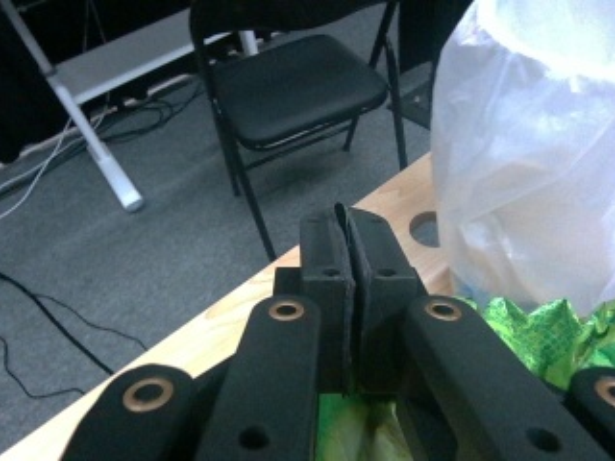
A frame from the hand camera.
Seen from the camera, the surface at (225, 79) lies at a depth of 103.1 cm.
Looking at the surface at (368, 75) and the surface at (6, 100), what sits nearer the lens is the surface at (368, 75).
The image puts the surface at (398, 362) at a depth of 8.2 cm.
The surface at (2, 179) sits 162.6 cm from the camera.
